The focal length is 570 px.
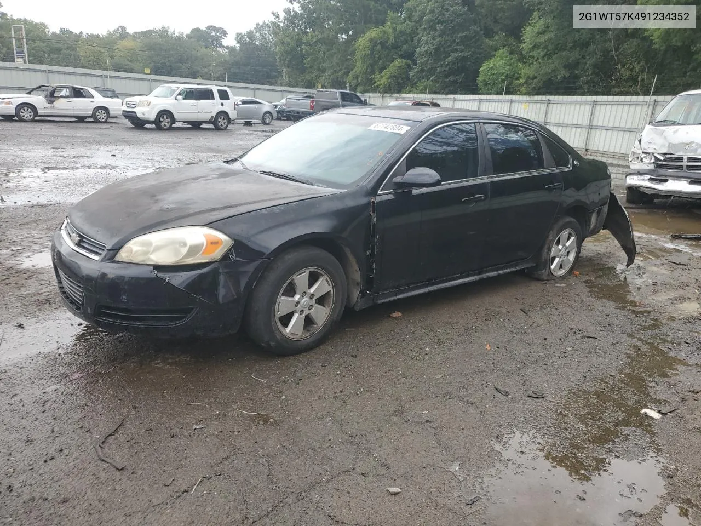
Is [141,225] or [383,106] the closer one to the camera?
[141,225]

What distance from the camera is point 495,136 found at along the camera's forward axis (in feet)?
16.6

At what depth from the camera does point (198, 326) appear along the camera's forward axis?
3459 mm

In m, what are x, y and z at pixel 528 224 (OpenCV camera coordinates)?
(1.66, -0.36, 5.32)

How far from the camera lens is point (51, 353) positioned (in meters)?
3.76

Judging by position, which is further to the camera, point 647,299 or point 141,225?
point 647,299

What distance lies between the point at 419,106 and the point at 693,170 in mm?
6296

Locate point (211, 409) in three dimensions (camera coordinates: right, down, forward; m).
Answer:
(-0.78, 0.82, 3.21)

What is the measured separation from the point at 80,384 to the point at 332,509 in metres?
1.79

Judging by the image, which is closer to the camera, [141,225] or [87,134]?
[141,225]

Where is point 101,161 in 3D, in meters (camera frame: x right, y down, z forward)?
(-5.63, -2.30, 12.89)

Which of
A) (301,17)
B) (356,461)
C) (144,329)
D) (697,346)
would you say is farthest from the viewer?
(301,17)

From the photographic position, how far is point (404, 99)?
38.4 meters

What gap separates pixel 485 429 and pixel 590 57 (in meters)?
36.5

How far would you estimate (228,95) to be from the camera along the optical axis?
24719 mm

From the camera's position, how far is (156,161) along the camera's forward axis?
13242mm

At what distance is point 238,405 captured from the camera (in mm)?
3273

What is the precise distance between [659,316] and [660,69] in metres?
31.3

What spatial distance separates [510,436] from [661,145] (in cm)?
834

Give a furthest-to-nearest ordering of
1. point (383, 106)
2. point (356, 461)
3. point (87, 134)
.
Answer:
point (87, 134)
point (383, 106)
point (356, 461)

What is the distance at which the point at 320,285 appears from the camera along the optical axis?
3.91m

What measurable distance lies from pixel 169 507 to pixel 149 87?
141 ft

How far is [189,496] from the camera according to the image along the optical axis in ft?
8.34
